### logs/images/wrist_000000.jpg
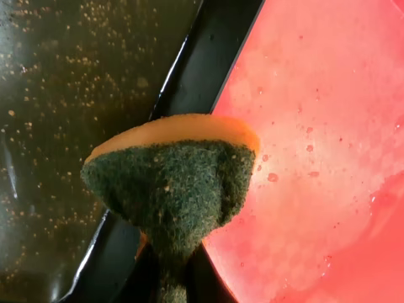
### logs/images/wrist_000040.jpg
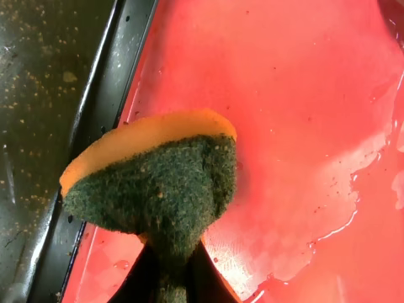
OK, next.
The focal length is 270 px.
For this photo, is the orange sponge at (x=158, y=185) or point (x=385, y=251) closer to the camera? orange sponge at (x=158, y=185)
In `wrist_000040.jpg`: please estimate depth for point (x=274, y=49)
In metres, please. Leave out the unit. 0.156
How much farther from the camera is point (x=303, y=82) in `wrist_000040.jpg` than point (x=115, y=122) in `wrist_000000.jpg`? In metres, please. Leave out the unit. 0.047
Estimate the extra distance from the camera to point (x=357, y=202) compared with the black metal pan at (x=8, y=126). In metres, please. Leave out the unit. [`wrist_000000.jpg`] 0.120
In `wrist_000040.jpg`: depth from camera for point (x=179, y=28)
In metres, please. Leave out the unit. 0.129
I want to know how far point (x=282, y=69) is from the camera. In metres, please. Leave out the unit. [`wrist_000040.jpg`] 0.161
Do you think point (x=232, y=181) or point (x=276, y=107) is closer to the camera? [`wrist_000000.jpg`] point (x=232, y=181)
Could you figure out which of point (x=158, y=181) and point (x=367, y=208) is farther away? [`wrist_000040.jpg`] point (x=367, y=208)
